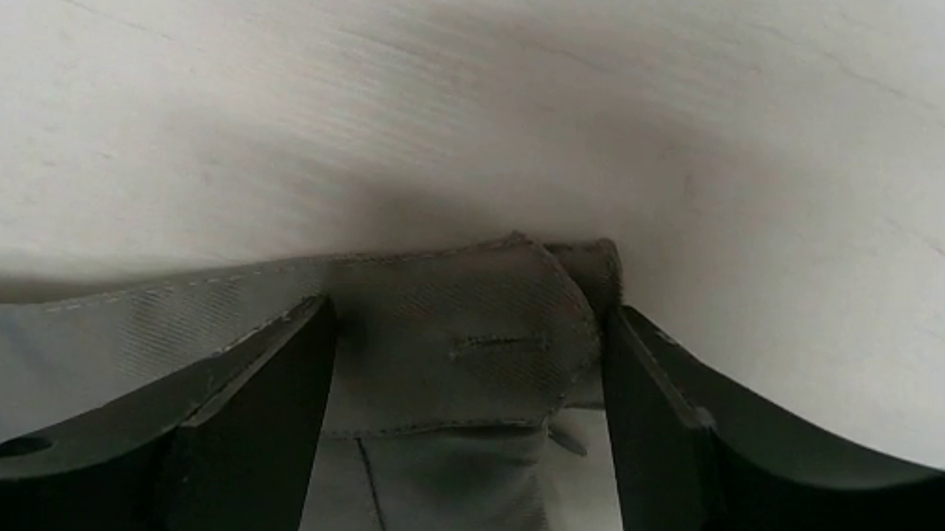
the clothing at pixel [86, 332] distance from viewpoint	16 centimetres
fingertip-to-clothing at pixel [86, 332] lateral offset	8 centimetres to the left
